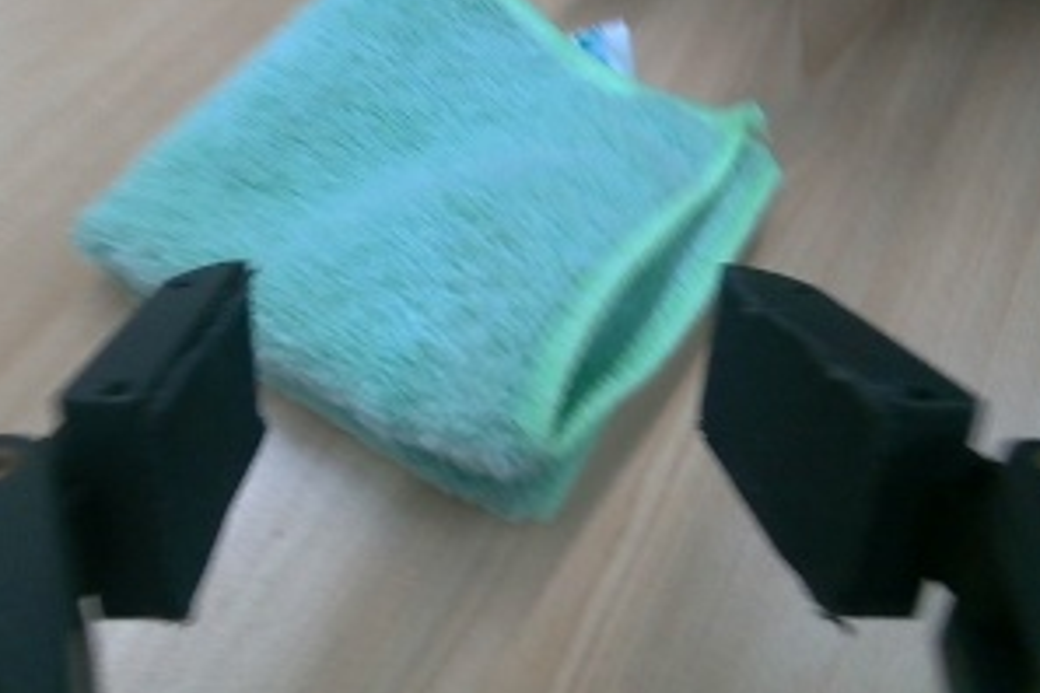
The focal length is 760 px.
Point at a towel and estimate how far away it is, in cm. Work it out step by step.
Pixel: (481, 208)
Opposite edges: (249, 61), (668, 354)
Span in the image = √((668 − 249)² + (354 − 61)²) = 511 px
True span ≈ 12.9 cm
Distance from the camera = focal length × true span / span in the image = 760 × 12.9 / 511 = 19.2 cm
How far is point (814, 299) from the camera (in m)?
0.093
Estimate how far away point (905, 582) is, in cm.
7.7
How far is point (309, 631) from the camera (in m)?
0.158
